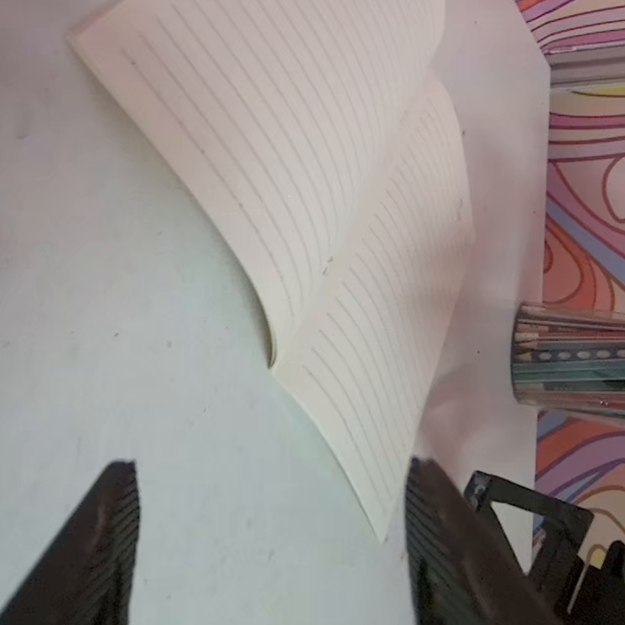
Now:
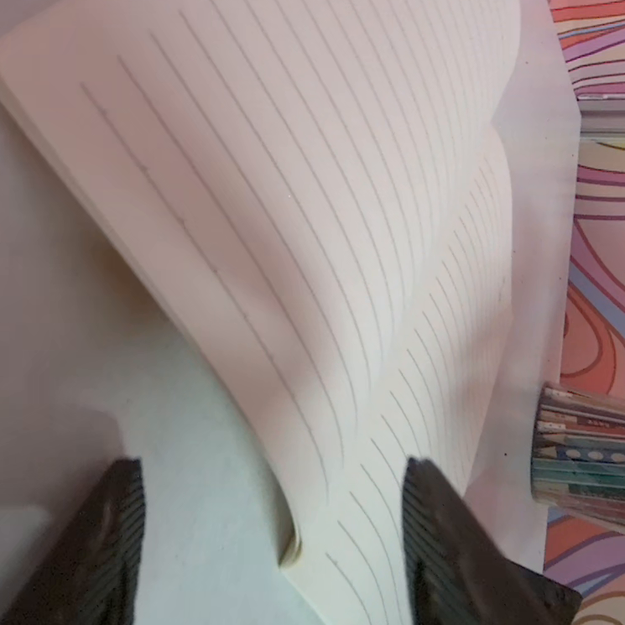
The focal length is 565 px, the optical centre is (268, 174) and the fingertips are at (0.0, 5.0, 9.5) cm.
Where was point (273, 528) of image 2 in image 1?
[260, 338]
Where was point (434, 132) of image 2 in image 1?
[363, 85]
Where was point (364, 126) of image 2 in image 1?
[308, 83]
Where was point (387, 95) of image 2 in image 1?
[323, 59]
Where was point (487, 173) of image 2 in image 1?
[433, 115]
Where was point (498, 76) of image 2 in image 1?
[428, 38]
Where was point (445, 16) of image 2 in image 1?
out of view
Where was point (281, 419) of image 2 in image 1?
[262, 265]
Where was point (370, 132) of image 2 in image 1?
[312, 87]
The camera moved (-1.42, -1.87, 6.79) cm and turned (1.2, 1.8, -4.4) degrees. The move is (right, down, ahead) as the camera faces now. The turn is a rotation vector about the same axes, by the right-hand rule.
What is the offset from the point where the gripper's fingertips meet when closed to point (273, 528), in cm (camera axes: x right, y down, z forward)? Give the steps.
Match in image 1: (260, 338)
Lens distortion: small
With the camera's turn undone = (260, 338) rotated by (-1.2, -1.8, 4.4) degrees = (229, 349)
Disparity in y = 349 - 528 = -179 px
Pixels from centre = 349 - 174 = 175 px
Depth = (focal length * move down - pixels from centre * move ahead) / disparity = (565 * (-1.87) - 175 * 6.79) / (-179) = (-1056.55 - 1188.25) / (-179) = -2244.8 / (-179) = 12.5 cm
Right of the camera ≈ 0.1 cm
Down from the camera ≈ 7.3 cm
Offset = (right, down, depth) - fingertips = (0.1, 7.3, 12.5) - (0.0, 5.0, 9.5) = (0.1, 2.3, 3.0) cm
If I closed now, would that point be between the fingertips? no
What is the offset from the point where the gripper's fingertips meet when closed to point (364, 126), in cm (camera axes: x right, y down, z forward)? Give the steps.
Match in image 1: (308, 83)
Lens distortion: small
With the camera's turn undone = (308, 83) rotated by (-1.2, -1.8, 4.4) degrees = (296, 98)
Disparity in x = 296 - 364 = -68 px
Pixels from centre = 296 - 268 = 28 px
Depth = (focal length * move right - pixels from centre * move ahead) / disparity = (565 * (-1.42) - 28 * 6.79) / (-68) = (-802.3 - 190.12) / (-68) = -992.42 / (-68) = 14.6 cm
Right of the camera = (x - centre x) * depth / focal length = (364 - 268) * 14.6 / 565 = 2.5 cm
Down from the camera = (y - centre y) * depth / focal length = (126 - 174) * 14.6 / 565 = -1.2 cm
Offset = (right, down, depth) - fingertips = (2.5, -1.2, 14.6) - (0.0, 5.0, 9.5) = (2.5, -6.2, 5.1) cm
If I closed now, would that point be between the fingertips? no
